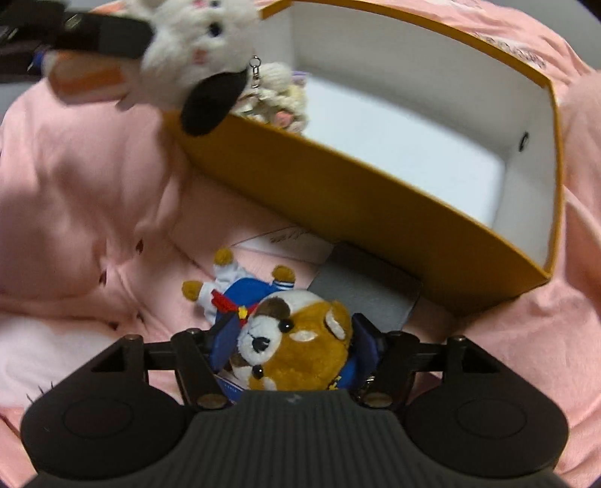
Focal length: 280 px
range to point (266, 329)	11.9 cm
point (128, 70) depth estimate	8.8 cm
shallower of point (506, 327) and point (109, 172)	point (506, 327)
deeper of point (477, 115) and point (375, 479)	point (477, 115)
